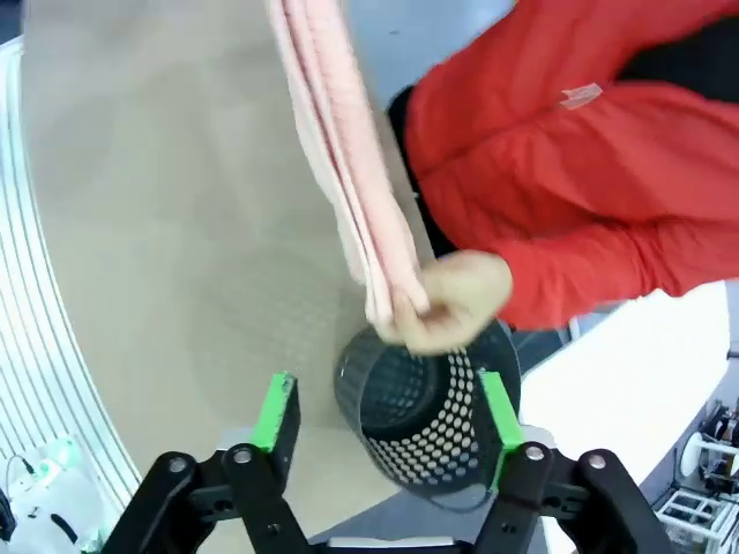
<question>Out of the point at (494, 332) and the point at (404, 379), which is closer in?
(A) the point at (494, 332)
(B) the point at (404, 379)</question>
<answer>A</answer>
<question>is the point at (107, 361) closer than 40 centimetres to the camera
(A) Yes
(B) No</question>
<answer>B</answer>
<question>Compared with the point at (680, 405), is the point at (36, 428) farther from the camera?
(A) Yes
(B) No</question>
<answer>B</answer>
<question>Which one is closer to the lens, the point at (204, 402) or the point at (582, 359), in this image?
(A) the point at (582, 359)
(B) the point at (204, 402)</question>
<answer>B</answer>
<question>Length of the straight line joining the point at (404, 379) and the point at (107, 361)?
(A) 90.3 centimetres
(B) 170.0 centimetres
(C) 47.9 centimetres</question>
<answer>C</answer>
